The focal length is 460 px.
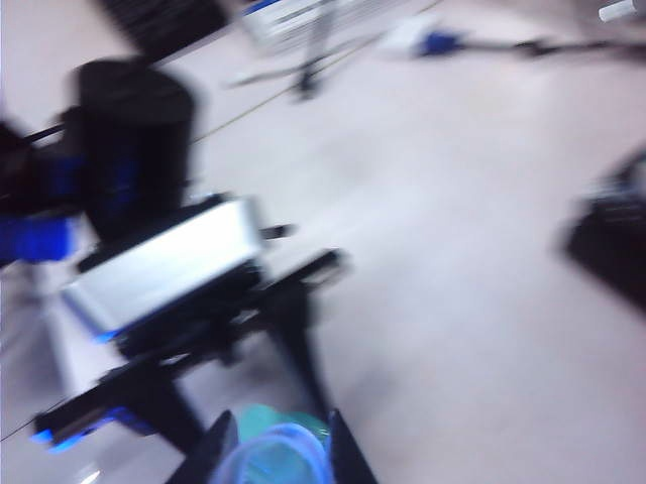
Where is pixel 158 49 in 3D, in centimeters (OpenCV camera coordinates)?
(-23.1, -26.0, 62.8)

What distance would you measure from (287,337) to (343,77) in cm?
34.8

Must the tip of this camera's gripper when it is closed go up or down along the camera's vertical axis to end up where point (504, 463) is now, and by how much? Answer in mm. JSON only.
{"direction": "down", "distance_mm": 78}

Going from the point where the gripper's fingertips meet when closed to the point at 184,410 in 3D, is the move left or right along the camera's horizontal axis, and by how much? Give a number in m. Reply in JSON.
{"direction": "left", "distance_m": 0.056}

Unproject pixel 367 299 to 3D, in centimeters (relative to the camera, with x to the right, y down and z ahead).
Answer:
(2.7, 4.1, 31.5)

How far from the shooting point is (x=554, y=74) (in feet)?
1.370

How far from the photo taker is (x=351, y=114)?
0.448 meters

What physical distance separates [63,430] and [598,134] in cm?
40.1

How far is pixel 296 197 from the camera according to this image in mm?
394

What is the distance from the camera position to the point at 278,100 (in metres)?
0.491

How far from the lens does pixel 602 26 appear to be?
17.41 inches

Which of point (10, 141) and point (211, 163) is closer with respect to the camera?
point (10, 141)

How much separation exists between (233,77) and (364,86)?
16.7cm

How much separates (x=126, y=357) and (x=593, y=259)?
0.262 meters

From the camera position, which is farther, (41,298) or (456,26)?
(456,26)

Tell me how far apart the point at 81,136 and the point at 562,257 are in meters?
0.287

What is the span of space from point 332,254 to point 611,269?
16.2 cm

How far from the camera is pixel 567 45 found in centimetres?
43.1

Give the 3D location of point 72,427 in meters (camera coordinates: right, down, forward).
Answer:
(-0.113, 0.082, 0.202)

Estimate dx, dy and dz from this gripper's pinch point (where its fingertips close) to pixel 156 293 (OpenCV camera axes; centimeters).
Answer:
(-4.8, -1.9, 5.8)

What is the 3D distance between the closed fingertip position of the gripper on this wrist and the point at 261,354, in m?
0.218

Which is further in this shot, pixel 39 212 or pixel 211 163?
pixel 211 163

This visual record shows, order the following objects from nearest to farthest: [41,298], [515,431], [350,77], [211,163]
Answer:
[515,431], [41,298], [211,163], [350,77]

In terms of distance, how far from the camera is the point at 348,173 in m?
0.398

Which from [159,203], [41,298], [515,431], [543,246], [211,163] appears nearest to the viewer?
[159,203]

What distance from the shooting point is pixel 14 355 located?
35.5 cm

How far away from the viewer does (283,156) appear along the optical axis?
0.432 metres
